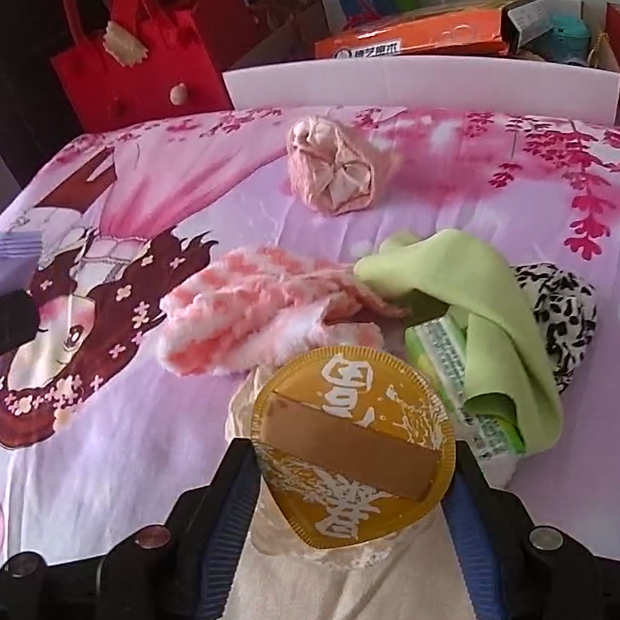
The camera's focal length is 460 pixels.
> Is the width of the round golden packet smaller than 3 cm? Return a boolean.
false
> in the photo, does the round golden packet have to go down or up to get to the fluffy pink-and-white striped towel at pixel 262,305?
up
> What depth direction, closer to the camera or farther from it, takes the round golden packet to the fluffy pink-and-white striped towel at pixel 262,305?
farther
